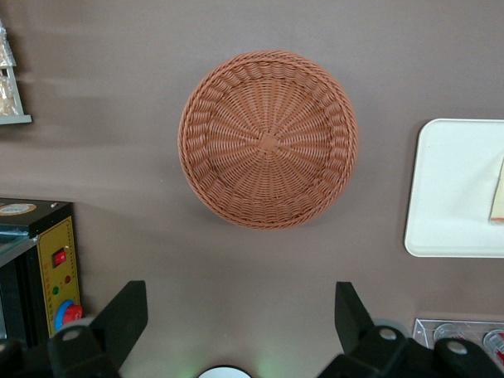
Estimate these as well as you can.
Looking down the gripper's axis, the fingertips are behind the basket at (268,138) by 41.9 cm.
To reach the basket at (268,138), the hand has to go right.
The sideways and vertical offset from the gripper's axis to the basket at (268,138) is 1.6 cm right and 6.2 cm up.
